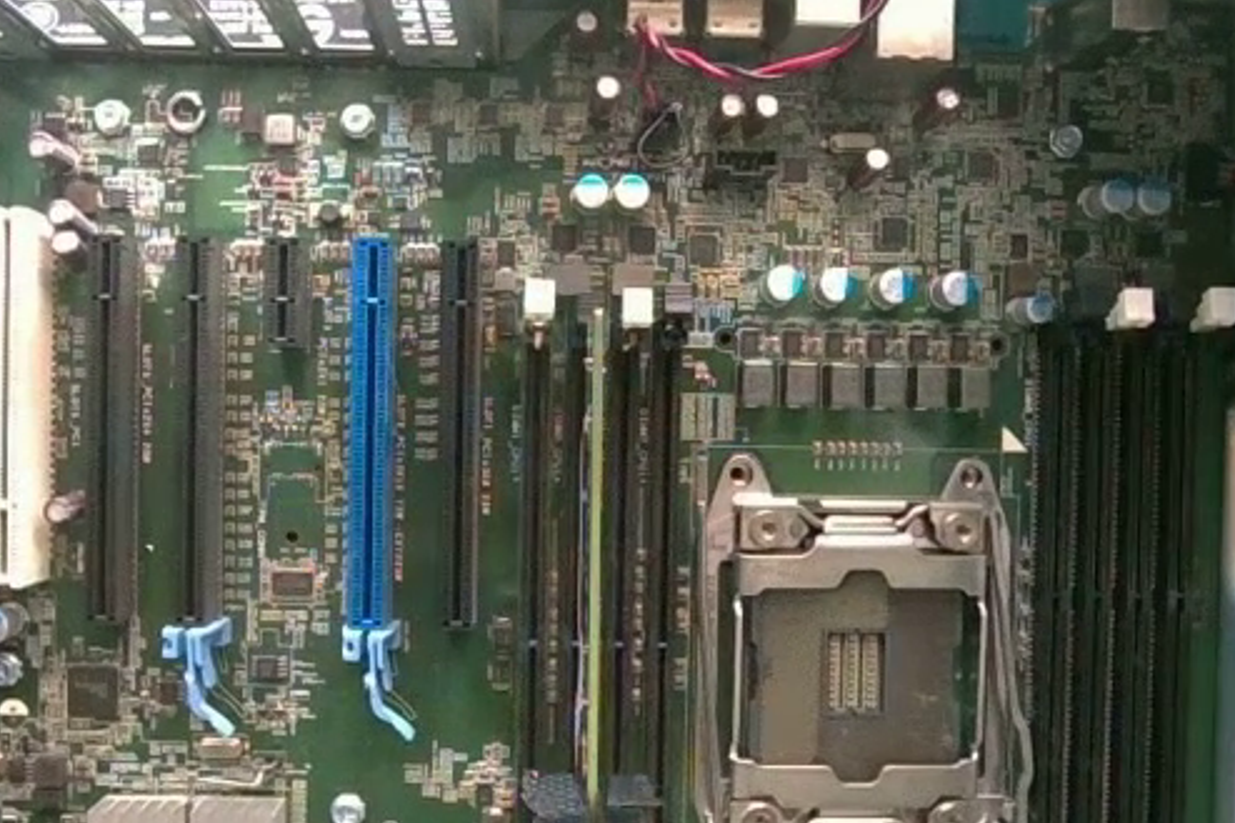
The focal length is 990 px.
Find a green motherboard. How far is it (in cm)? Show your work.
Position in the image: (456, 454)
Endpoints: (44, 542), (1213, 493)
Span in pixels = √((1213 - 44)² + (542 - 493)²) = 1170 px
Physical span ≈ 28.9 cm
Depth = focal length · physical span / span in pixels = 990 · 28.9 / 1170 = 24.5 cm
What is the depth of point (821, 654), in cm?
23.9
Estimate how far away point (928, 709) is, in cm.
24.0
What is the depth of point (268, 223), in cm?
23.8
